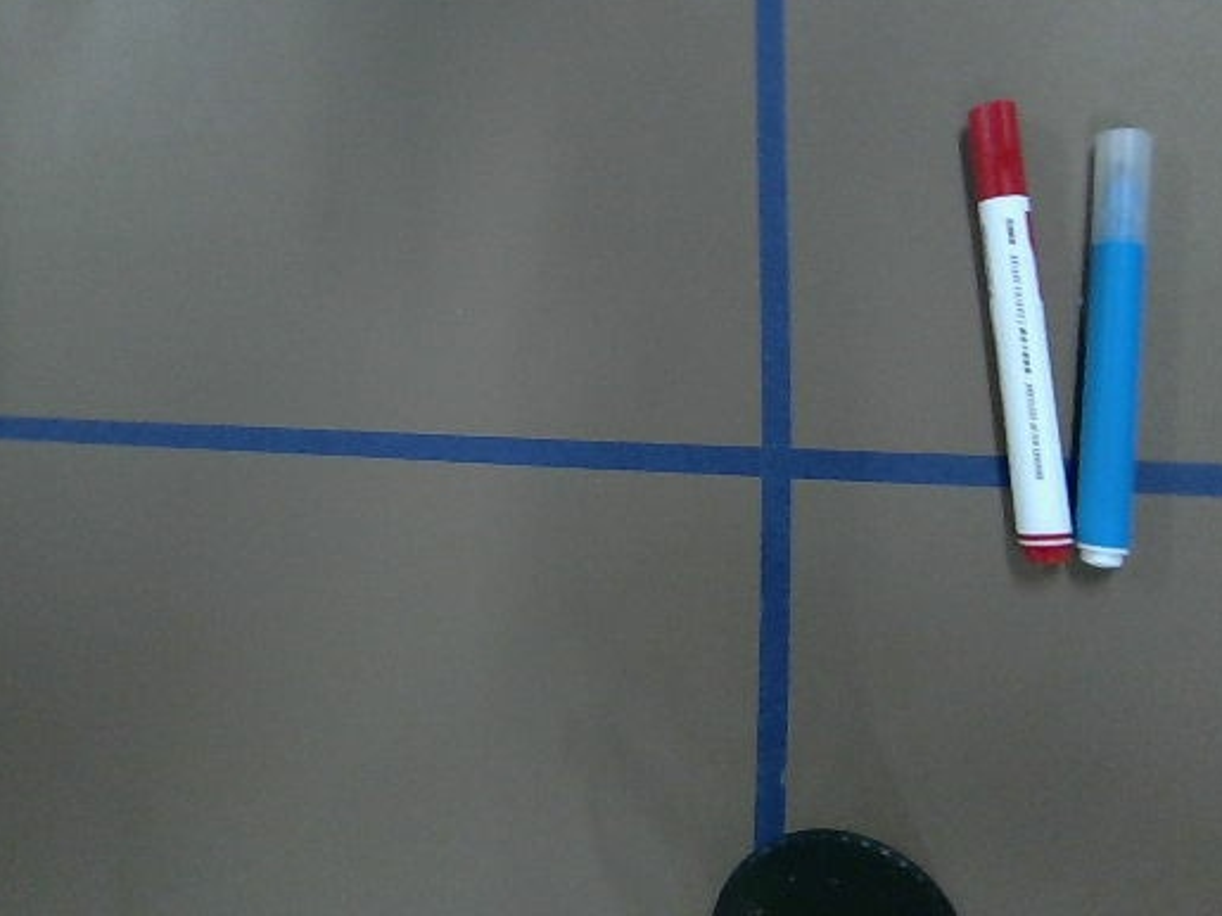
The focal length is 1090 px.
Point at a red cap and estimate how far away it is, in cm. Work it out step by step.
Pixel: (993, 122)
Opposite edges: (989, 104), (1001, 195)
Span in the image = √((1001 − 989)² + (195 − 104)²) = 92 px
Real span ≈ 3.0 cm
Distance = focal length × real span ÷ span in the image = 1090 × 3.0 ÷ 92 = 35.5 cm
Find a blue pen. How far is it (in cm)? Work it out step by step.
Pixel: (1123, 150)
Opposite edges: (1101, 568), (1124, 129)
Span in the image = √((1124 − 1101)² + (568 − 129)²) = 440 px
Real span ≈ 13.5 cm
Distance = focal length × real span ÷ span in the image = 1090 × 13.5 ÷ 440 = 33.4 cm
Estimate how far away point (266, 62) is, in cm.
45.1
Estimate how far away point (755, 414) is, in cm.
37.6
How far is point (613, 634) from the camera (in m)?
0.38
